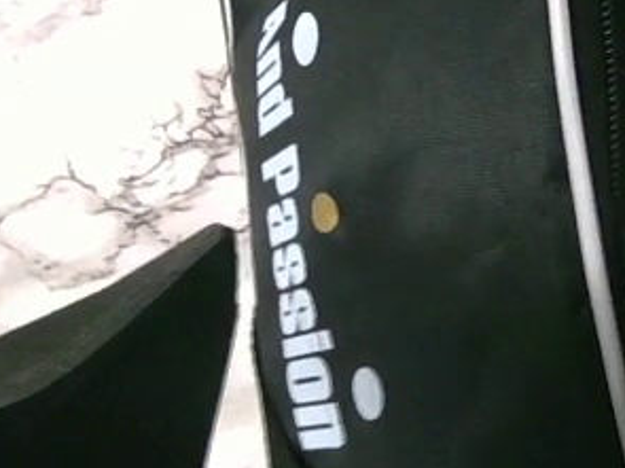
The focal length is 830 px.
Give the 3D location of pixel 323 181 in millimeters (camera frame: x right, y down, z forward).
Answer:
(3, -12, 185)

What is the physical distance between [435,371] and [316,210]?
0.150ft

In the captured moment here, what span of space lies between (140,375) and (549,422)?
0.235 feet

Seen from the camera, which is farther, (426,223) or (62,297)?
(62,297)

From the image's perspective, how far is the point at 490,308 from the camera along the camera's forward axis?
0.501ft

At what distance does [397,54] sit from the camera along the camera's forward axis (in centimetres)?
16.6

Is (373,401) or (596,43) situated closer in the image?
(596,43)

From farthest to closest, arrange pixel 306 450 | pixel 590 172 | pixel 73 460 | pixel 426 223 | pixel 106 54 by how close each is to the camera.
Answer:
pixel 106 54
pixel 306 450
pixel 426 223
pixel 590 172
pixel 73 460

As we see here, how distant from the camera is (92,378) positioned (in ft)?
0.329

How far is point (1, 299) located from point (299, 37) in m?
0.205

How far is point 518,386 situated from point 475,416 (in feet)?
0.040

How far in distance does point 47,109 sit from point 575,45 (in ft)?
0.811

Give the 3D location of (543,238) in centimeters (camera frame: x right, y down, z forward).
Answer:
(4.0, 0.1, 14.2)

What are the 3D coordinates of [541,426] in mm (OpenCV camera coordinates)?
(40, 34, 146)

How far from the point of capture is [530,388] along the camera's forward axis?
0.147 m

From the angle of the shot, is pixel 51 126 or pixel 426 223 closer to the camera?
pixel 426 223

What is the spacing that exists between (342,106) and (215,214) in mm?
129

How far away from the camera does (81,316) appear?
110mm

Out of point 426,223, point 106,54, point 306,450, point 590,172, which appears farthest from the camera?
point 106,54

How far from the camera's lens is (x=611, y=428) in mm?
136

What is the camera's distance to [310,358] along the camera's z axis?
0.635 feet

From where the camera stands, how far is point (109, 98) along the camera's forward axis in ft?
1.058

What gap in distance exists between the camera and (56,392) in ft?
0.303
